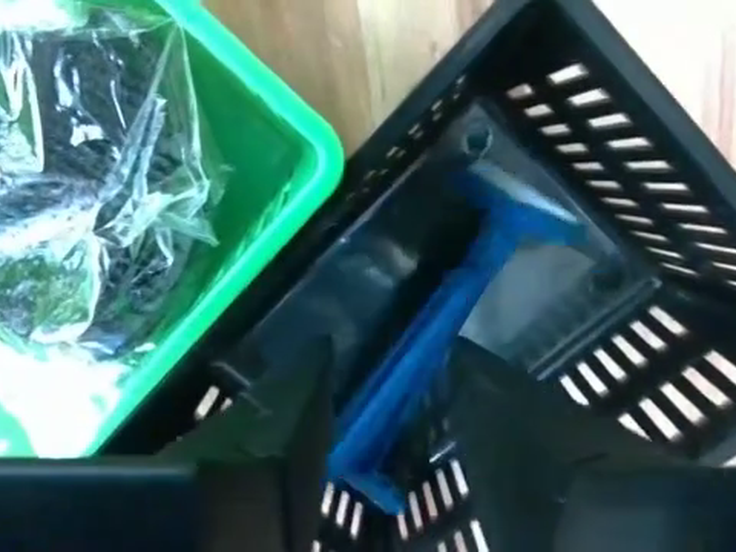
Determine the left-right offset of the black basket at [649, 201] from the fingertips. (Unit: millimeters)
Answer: From here, 64 mm to the right.
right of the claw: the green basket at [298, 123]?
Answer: No
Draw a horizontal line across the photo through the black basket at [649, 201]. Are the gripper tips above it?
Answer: No.
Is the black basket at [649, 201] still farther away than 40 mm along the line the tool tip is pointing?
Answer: No
